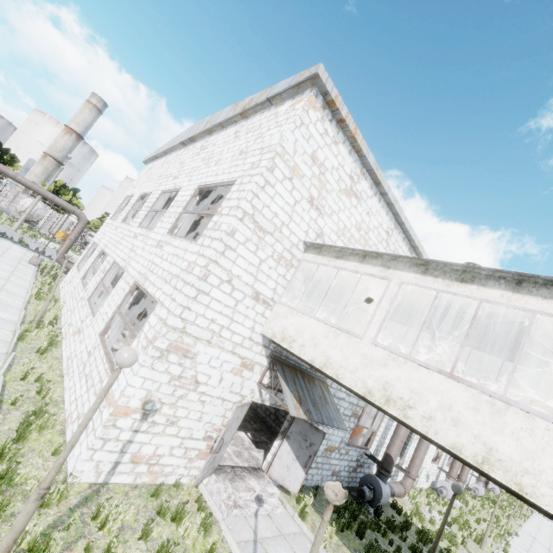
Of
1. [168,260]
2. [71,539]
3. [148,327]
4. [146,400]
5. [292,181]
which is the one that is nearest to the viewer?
[71,539]

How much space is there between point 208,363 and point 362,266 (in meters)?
4.65

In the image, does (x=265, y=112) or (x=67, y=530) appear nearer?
(x=67, y=530)

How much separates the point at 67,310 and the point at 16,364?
6.00 meters

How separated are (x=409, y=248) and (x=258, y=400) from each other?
9.12 meters

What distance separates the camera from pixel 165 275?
25.6ft

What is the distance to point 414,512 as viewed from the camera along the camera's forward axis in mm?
13992

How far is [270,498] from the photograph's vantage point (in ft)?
28.3

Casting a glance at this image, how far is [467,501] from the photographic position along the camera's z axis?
77.1ft

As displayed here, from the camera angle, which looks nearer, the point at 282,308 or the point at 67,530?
the point at 67,530

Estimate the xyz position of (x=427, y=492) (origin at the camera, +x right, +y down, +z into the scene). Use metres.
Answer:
(10.63, 15.20, 19.50)

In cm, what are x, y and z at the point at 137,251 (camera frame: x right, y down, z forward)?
(-548, -101, 1093)

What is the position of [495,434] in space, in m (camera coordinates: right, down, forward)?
(3.13, 2.25, 3.95)

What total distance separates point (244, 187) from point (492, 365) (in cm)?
2642

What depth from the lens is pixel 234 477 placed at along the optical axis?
827cm

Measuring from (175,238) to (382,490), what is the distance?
45.3ft

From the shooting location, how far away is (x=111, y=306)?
9.65 meters

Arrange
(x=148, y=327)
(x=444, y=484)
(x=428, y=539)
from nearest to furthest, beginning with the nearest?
1. (x=148, y=327)
2. (x=428, y=539)
3. (x=444, y=484)

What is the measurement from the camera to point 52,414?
662cm

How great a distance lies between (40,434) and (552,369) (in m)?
12.0

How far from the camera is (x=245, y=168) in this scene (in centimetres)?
784

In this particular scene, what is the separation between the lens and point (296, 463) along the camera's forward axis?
9414 millimetres

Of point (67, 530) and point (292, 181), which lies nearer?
point (67, 530)
